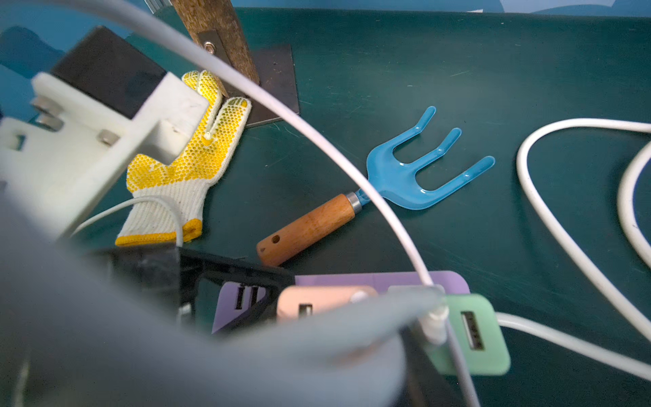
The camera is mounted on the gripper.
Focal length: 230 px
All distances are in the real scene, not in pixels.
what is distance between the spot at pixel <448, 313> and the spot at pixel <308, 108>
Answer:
246 mm.
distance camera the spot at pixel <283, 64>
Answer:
324 mm.
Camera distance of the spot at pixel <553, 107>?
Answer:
234 mm.
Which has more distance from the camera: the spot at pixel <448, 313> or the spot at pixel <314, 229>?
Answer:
The spot at pixel <314, 229>.
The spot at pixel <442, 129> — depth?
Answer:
238 mm.
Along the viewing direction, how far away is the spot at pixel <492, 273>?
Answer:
169 mm.
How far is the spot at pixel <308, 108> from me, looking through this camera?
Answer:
279 mm.
